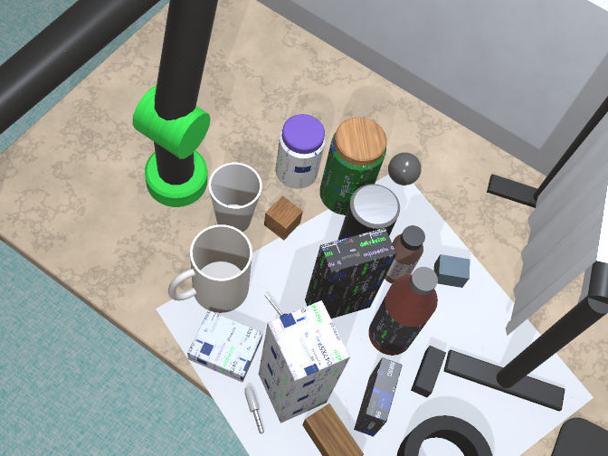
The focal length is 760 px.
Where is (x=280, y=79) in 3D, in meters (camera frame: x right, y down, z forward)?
(-0.037, -0.240, 1.221)

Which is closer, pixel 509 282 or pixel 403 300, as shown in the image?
pixel 403 300

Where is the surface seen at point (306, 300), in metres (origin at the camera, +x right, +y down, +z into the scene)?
(0.003, 0.100, 1.043)

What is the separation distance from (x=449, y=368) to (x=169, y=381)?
3.148 ft

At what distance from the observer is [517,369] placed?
951 mm

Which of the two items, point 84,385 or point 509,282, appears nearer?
point 509,282

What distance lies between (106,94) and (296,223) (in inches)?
14.51

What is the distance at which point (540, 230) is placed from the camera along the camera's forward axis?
101.4 centimetres

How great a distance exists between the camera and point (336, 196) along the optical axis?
107.5cm

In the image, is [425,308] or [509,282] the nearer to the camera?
[425,308]

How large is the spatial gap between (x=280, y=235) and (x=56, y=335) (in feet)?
3.17

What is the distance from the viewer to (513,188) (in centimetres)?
115.6

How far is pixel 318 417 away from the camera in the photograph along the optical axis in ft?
3.10

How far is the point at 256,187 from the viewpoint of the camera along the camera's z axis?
103.5 cm

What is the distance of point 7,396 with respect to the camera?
1.75m

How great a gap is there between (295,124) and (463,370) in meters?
0.40

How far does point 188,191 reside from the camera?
3.512 feet

